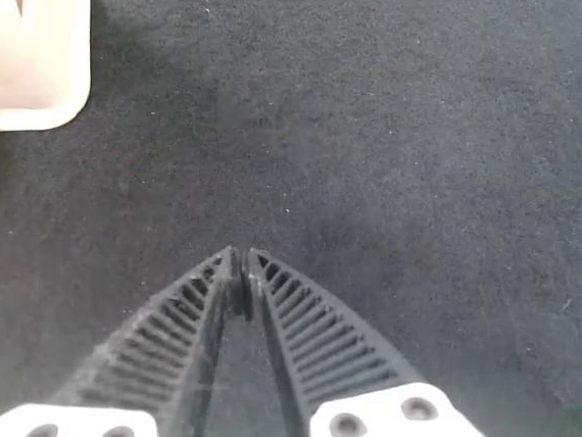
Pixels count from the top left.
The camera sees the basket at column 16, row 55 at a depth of 147 mm.
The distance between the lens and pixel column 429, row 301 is 165 mm.
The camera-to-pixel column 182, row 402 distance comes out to 83 mm.
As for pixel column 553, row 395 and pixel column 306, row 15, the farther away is pixel column 306, row 15.
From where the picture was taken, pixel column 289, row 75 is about 186 mm away.
